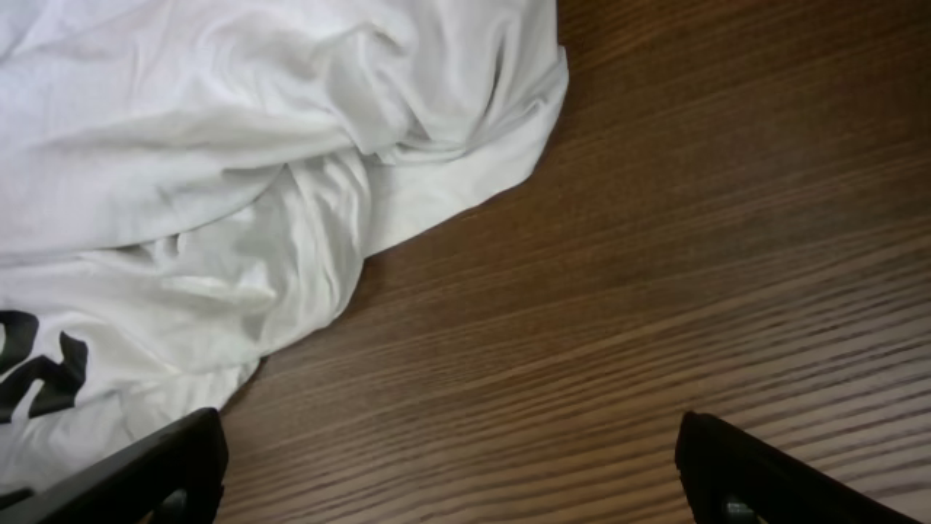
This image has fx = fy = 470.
Is the gripper more to the left than the white fabric at column 243, row 137 is? -> No
What forward advance puts the fingertips level with the white fabric at column 243, row 137? -> 17.4 cm
